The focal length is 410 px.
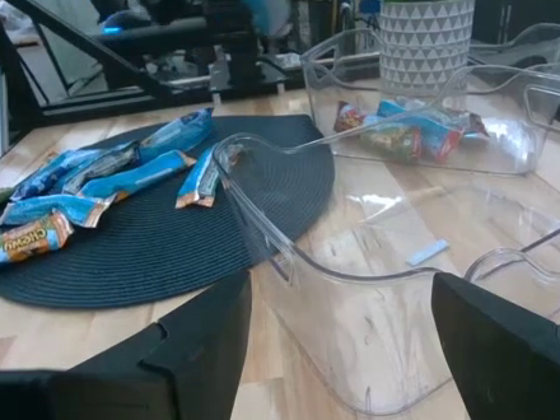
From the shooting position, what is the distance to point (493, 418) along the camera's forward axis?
76 mm

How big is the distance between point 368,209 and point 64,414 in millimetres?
348

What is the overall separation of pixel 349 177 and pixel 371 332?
0.200 metres

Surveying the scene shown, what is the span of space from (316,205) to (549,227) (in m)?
0.194

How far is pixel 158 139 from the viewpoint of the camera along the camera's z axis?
0.499 meters

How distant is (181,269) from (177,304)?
3.8 cm

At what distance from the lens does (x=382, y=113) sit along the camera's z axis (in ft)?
1.568

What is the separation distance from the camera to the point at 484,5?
367.4cm

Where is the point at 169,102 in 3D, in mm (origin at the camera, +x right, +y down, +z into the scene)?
(-184, -181, 705)

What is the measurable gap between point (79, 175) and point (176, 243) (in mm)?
158

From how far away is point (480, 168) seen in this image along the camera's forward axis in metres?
0.402

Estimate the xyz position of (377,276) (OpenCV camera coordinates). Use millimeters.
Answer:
(68, 47, 284)

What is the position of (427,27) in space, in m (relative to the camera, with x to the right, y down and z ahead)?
(0.200, -0.248, 0.549)

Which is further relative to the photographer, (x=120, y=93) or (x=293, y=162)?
(x=120, y=93)

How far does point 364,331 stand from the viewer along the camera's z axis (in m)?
0.257

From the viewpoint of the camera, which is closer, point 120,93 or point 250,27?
point 250,27

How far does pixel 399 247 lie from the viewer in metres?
0.321

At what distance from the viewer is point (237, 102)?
2.229ft

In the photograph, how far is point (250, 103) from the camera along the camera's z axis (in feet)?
2.186

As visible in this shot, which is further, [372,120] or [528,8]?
[528,8]

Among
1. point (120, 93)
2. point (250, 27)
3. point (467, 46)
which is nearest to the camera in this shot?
point (467, 46)

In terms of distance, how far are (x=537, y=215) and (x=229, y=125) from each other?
39.6 cm

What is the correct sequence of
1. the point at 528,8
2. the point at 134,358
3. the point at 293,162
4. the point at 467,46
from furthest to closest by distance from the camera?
the point at 528,8
the point at 467,46
the point at 293,162
the point at 134,358
